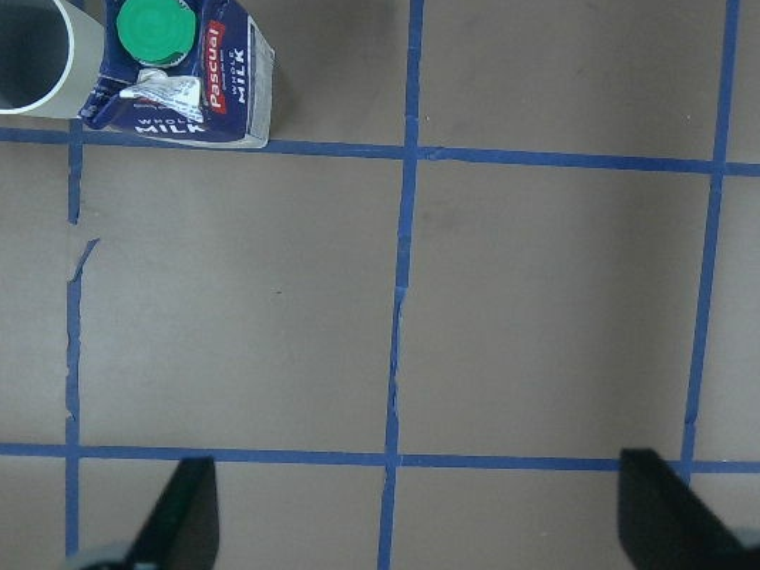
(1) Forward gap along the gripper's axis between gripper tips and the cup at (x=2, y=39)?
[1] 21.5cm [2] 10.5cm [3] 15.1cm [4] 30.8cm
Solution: [4]
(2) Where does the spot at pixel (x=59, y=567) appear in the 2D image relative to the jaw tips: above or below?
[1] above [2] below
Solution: [2]
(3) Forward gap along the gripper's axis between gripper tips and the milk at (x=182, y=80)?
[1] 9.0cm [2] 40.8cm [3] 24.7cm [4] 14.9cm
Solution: [4]
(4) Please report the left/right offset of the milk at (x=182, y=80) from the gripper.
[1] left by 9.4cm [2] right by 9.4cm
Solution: [1]
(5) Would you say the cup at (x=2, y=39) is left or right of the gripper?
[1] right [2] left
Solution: [2]
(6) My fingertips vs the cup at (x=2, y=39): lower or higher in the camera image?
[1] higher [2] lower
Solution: [2]
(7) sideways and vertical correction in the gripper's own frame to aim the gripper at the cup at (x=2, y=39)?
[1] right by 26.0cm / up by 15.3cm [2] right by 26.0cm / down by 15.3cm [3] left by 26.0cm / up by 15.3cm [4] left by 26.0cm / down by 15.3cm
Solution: [3]
